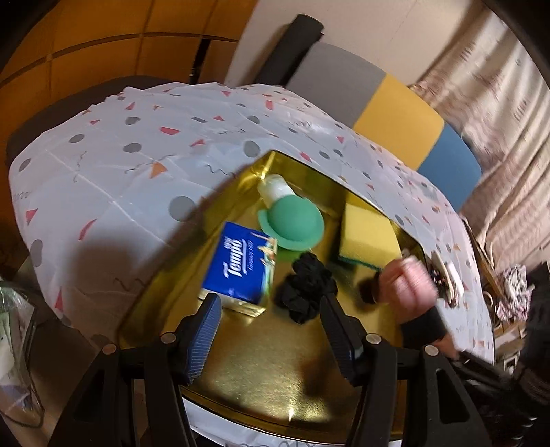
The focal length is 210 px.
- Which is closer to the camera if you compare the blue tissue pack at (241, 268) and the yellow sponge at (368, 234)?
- The blue tissue pack
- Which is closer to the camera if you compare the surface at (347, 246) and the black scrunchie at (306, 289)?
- The black scrunchie at (306, 289)
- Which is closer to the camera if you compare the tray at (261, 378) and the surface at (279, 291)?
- The tray at (261, 378)
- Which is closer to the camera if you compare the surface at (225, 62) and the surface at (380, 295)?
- The surface at (380, 295)
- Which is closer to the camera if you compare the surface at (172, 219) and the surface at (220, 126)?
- The surface at (172, 219)
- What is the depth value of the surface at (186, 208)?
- 214 millimetres
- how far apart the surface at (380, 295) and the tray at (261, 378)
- 150 millimetres
